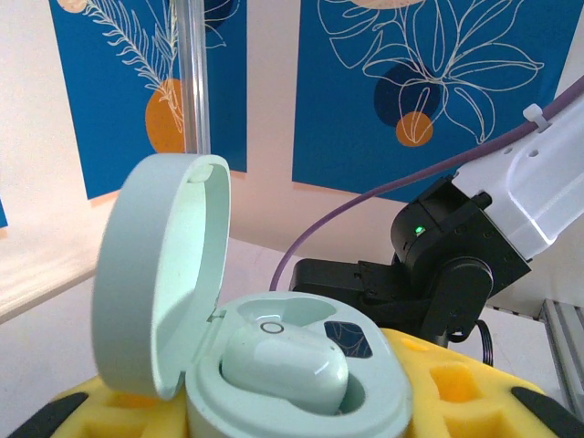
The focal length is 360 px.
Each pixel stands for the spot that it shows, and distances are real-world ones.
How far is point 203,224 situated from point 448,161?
8.94 inches

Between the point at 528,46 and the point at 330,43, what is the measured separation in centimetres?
30.5

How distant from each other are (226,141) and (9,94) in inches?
15.61

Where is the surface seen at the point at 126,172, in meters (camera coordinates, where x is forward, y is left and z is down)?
(0.674, 0.315, -0.083)

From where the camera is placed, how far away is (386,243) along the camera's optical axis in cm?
71.1

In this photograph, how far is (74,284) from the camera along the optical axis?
60.4 cm

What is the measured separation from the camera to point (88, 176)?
1.973 feet

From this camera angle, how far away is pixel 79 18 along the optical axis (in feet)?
1.764

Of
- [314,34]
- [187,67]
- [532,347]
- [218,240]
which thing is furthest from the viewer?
[187,67]

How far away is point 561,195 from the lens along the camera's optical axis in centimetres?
20.6

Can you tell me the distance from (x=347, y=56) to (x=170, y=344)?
64.8 centimetres

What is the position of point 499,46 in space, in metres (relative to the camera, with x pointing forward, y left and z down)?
(0.530, -0.308, -0.255)

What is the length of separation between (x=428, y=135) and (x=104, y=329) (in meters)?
0.640

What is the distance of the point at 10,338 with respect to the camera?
0.477 m

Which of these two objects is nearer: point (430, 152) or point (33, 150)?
point (33, 150)

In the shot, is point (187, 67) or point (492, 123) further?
point (187, 67)

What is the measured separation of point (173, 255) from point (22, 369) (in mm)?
498

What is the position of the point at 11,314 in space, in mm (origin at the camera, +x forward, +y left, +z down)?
(527, 418, 144)

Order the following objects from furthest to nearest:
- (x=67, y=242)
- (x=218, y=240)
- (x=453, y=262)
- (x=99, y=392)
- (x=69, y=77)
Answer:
(x=67, y=242)
(x=69, y=77)
(x=453, y=262)
(x=218, y=240)
(x=99, y=392)

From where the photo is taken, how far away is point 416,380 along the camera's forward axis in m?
0.064

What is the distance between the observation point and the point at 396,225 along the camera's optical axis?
10.67 inches

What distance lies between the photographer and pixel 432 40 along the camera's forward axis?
56.5 cm

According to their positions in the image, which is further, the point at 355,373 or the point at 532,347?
the point at 532,347
